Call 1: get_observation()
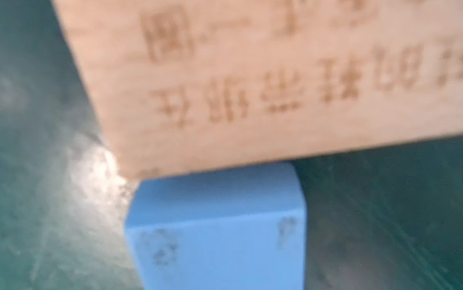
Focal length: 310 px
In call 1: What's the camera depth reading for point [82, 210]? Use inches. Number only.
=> 2.6
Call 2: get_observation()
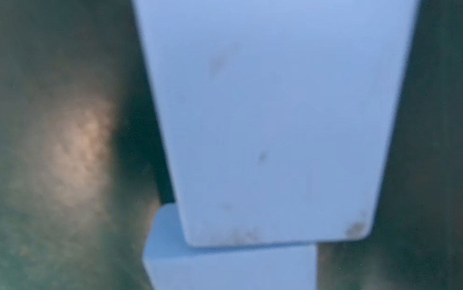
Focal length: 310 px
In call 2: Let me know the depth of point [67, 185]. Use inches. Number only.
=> 2.5
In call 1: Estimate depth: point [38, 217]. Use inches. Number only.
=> 2.7
